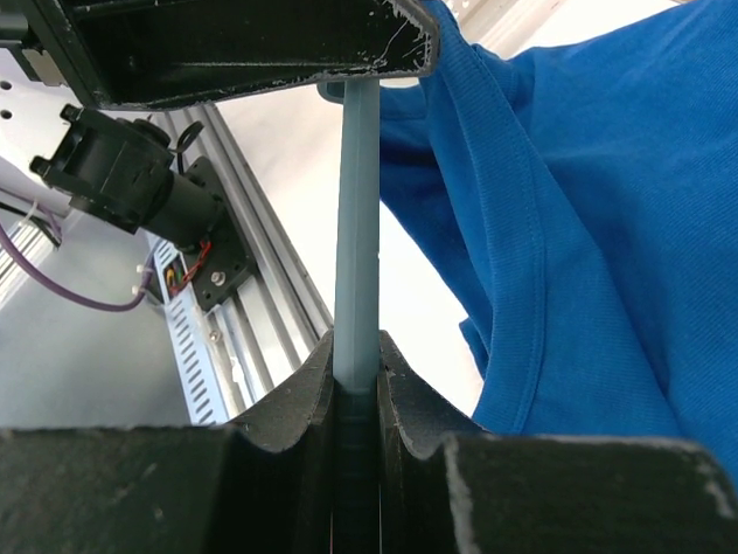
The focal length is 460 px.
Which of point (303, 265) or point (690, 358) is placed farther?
point (303, 265)

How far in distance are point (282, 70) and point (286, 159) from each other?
34.8cm

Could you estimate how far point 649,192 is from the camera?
19.6cm

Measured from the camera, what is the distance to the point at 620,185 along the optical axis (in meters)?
0.208

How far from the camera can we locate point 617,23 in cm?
30.1

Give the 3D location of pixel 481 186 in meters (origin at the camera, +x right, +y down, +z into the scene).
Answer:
(0.045, -0.036, 0.184)

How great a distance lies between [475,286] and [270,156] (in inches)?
12.05

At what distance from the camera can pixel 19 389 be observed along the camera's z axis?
1.945ft

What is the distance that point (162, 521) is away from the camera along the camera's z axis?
30mm

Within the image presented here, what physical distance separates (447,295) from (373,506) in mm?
217

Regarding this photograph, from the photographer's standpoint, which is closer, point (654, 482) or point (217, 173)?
point (654, 482)

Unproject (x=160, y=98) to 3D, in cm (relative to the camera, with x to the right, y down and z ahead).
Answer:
(-5.2, -4.4, 11.3)

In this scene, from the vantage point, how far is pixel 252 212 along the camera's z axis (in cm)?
44.9

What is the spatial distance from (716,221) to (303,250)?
0.288 metres

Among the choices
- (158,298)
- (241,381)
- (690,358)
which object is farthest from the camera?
(158,298)

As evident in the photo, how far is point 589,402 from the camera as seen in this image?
0.630 feet

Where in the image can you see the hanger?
(356, 219)

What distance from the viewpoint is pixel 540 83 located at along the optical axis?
10.68 inches
